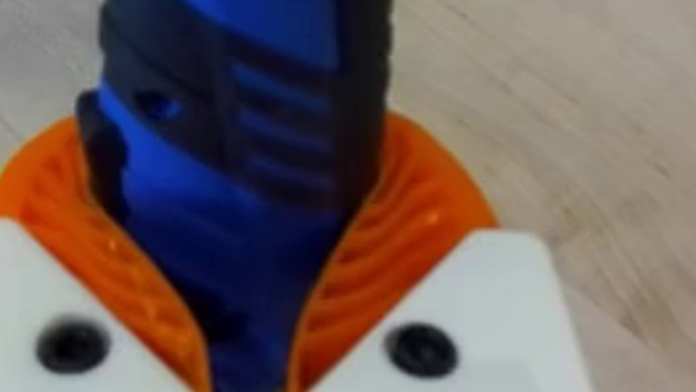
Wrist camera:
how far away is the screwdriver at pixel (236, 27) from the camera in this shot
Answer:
4.9 in
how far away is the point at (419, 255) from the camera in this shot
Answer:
5.3 in
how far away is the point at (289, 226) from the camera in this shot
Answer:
5.7 in
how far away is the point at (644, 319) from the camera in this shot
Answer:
12.5 in
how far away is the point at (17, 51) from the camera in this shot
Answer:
12.9 in
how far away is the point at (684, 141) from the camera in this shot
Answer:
13.0 in
